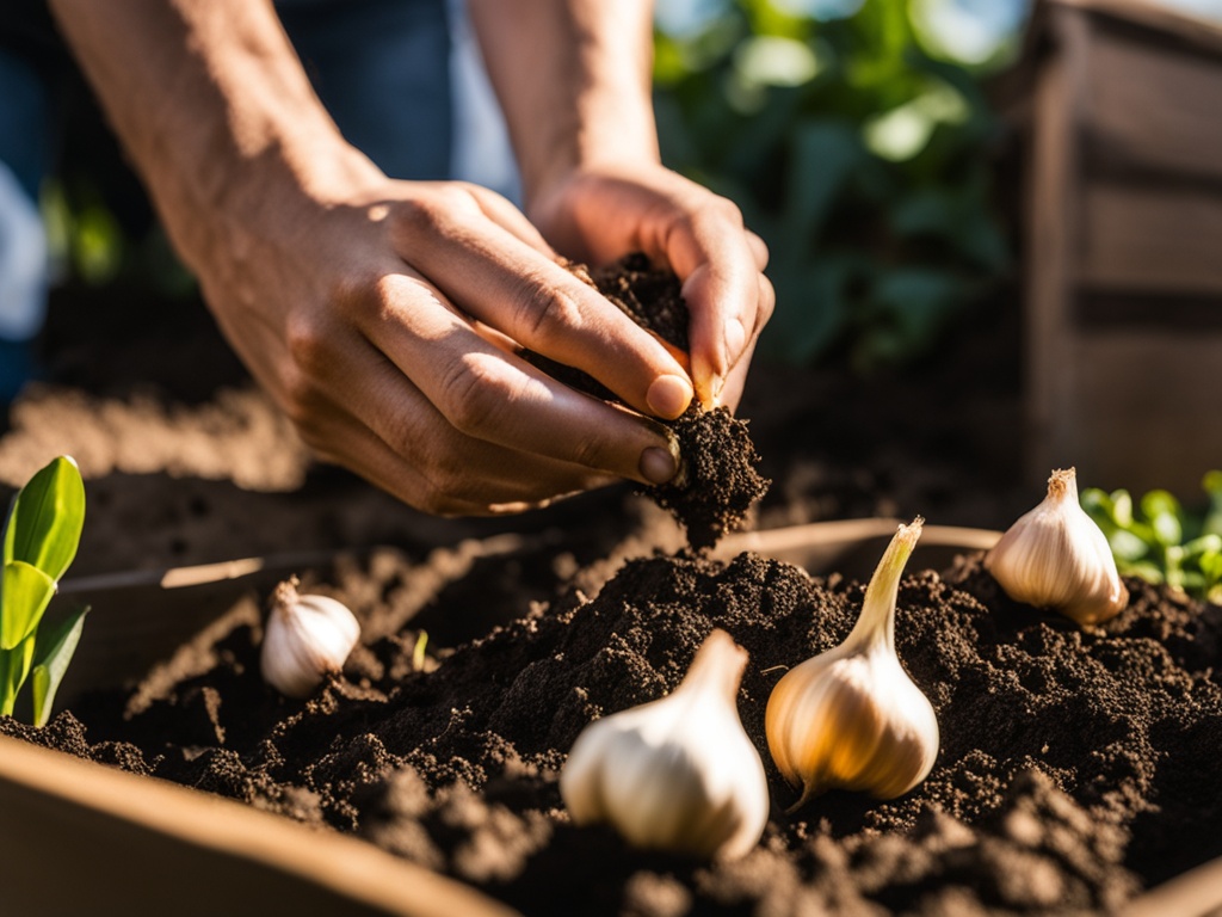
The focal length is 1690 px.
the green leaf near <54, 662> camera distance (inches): 21.6
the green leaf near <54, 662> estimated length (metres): 0.040
